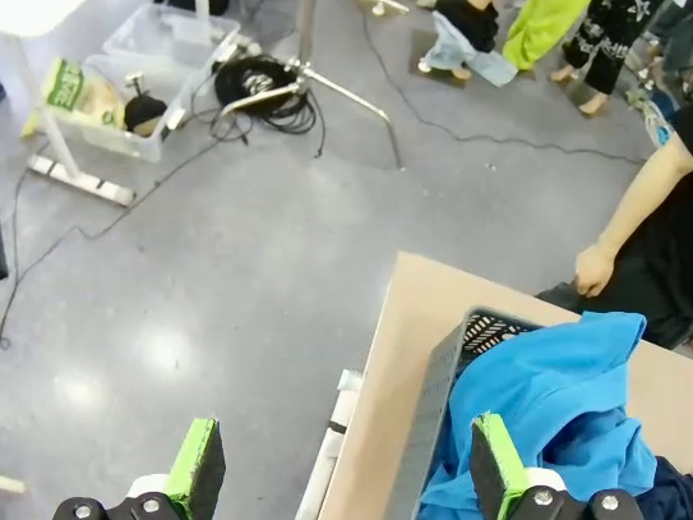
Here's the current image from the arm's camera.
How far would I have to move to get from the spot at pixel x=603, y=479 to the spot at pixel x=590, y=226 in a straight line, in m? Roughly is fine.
1.8
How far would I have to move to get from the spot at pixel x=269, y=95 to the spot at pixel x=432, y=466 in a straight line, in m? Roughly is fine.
1.5
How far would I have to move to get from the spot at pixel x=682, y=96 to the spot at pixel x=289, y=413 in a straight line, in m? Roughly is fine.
3.3
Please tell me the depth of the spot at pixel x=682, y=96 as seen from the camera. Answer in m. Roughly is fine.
2.6
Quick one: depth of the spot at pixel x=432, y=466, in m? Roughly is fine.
0.4
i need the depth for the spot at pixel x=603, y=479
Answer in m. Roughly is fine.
0.3
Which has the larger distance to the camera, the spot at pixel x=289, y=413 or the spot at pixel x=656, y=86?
spot at pixel x=656, y=86
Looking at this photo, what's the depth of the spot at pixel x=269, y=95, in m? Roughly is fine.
1.7
